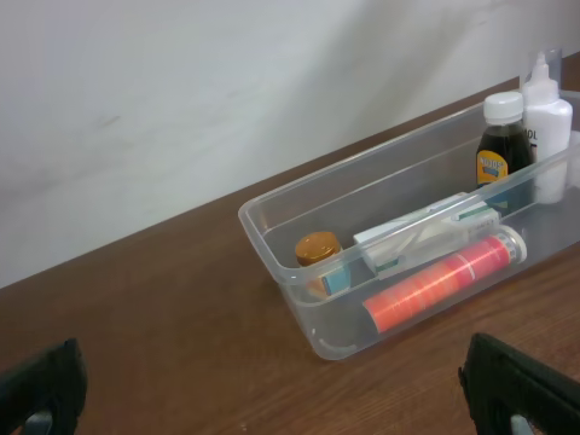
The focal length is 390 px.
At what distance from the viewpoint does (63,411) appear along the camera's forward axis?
3.29 inches

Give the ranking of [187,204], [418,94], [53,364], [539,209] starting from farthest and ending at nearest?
[418,94]
[187,204]
[539,209]
[53,364]

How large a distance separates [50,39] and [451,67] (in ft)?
2.016

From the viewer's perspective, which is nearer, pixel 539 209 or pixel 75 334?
pixel 539 209

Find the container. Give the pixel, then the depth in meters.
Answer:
[331,332], 0.288 meters

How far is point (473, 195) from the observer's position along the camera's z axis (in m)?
0.270

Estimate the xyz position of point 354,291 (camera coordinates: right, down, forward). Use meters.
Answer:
(0.045, 0.052, 0.274)

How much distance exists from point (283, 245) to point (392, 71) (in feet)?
1.376

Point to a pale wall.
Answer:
(132, 121)

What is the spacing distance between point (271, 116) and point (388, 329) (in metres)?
0.414

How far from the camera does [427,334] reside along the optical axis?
11.96 inches

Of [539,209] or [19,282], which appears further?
[19,282]

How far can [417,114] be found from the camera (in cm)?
69.6

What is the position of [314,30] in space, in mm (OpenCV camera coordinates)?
(36, -278, 586)

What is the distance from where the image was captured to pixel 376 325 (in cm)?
29.5

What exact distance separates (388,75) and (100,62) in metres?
0.438

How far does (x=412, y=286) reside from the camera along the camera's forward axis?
0.956 ft

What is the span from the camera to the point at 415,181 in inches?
15.84

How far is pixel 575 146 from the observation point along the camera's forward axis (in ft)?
0.942
